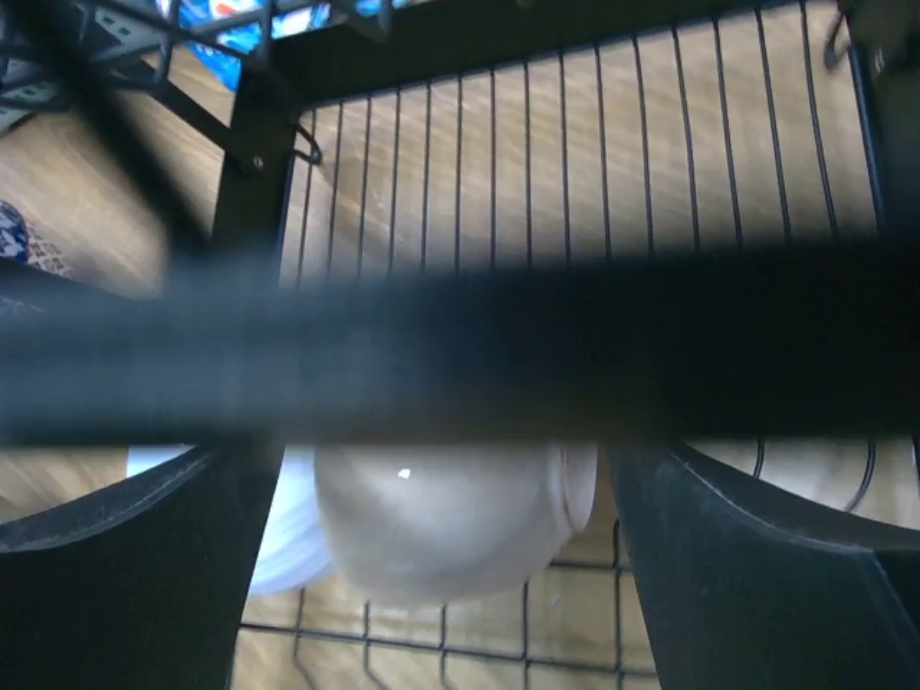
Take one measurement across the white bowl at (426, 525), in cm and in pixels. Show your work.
True size ≈ 7.9 cm
Edge pixels: (323, 527), (585, 523)
Size in pixels = sqrt((585 - 323)^2 + (527 - 523)^2) = 262 px
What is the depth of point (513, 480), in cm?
15.2
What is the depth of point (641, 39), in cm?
27.0
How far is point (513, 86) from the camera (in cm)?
29.6
